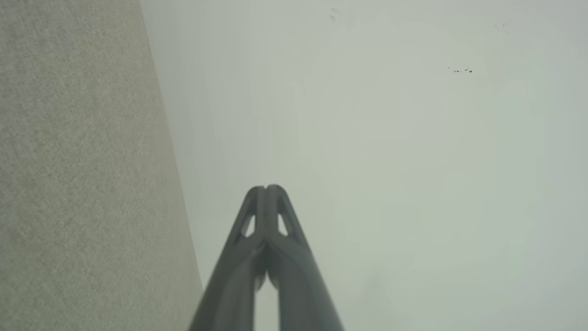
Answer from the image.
distance camera to the point at (x=140, y=101): 282 mm
the point at (x=99, y=108) range from camera: 219 mm
the point at (x=1, y=27) vs the point at (x=388, y=117) nearer camera: the point at (x=1, y=27)
distance between the point at (x=99, y=108) and the point at (x=15, y=230): 104 mm
farther item, the point at (x=311, y=2) vs the point at (x=337, y=192): the point at (x=337, y=192)
the point at (x=15, y=230) camera distance: 148 mm
3D dist the point at (x=388, y=117) to the point at (x=337, y=192): 186 mm
direct distance the point at (x=1, y=27)–the point at (x=140, y=101): 143 mm
